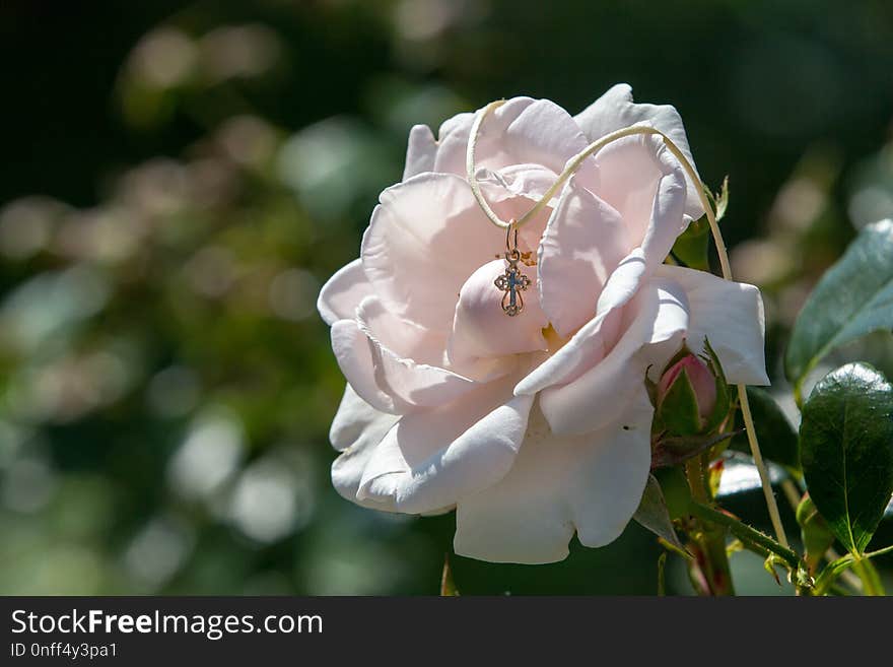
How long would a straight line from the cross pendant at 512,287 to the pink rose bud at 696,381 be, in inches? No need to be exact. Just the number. 2
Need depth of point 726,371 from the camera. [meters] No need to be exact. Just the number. 0.36
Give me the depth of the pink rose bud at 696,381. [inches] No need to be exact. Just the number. 14
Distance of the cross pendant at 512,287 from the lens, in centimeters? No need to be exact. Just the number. 38
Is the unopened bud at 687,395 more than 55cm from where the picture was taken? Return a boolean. False
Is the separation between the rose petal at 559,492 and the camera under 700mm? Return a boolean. True
